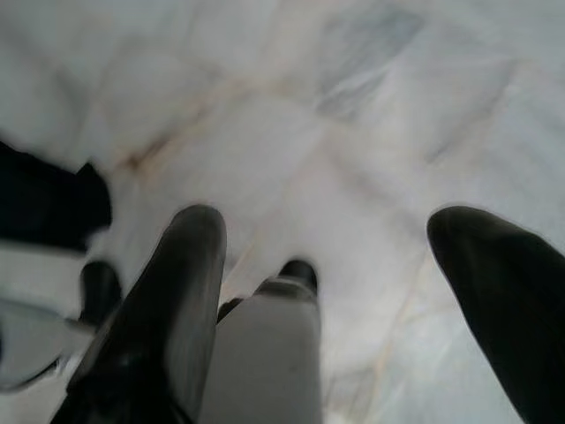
The image puts pixel x=322, y=168 at a depth of 61.8 centimeters.
The image puts pixel x=422, y=152 at a depth of 60.9 centimeters.
The image puts pixel x=369, y=188 at a depth of 61.1 centimeters.
The image puts pixel x=314, y=248 at a depth of 61.1 centimeters.
